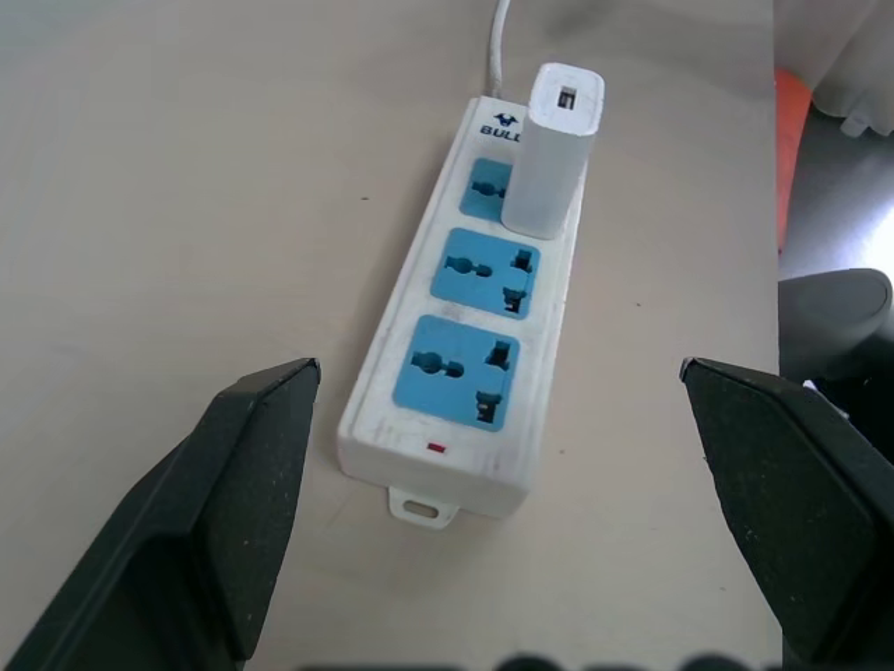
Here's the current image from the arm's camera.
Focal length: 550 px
**Question:** how far away is the small white boxy charger at <560, 126> from the camera in this shot
**Answer:** About 16.2 cm.

**Question:** Hey, how wide's the small white boxy charger at <560, 126>?
**Answer:** About 2.1 cm.

**Question:** Sanity check: how long is the small white boxy charger at <560, 126> really?
**Answer:** About 5.6 cm.

